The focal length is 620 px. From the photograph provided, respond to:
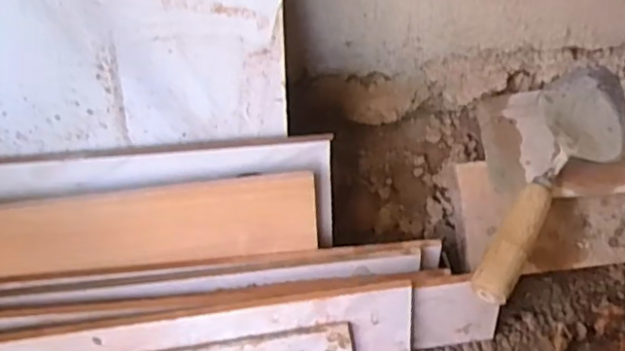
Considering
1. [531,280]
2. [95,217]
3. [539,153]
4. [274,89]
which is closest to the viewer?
[274,89]

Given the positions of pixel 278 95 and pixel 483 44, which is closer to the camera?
pixel 278 95

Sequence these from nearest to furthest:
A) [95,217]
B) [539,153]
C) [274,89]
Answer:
[274,89], [95,217], [539,153]

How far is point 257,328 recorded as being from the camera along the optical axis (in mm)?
565

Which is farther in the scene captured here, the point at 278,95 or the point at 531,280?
the point at 531,280

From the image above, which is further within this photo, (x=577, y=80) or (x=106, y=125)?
(x=577, y=80)

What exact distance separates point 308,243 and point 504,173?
203mm

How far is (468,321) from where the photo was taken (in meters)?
0.603

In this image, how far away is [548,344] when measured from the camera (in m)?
0.637

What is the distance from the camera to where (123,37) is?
43.4 cm

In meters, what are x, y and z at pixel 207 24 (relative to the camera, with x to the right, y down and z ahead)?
(-0.072, -0.104, 0.427)

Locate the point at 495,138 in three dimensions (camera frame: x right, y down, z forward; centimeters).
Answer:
(18.0, -3.7, 60.8)

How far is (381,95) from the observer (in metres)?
0.633

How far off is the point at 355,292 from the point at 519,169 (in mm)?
200

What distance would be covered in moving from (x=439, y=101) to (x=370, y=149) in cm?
9.2

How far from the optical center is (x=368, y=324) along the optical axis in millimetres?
573

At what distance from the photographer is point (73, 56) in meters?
0.444

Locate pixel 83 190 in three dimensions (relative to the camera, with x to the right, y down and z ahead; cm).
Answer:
(-19.1, 1.2, 52.4)

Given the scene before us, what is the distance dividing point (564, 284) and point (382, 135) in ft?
0.816

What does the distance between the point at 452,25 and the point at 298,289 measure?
0.271m

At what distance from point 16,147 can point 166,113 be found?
131 millimetres

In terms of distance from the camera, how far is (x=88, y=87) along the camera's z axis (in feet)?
1.531

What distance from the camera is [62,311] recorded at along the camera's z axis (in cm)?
58.3
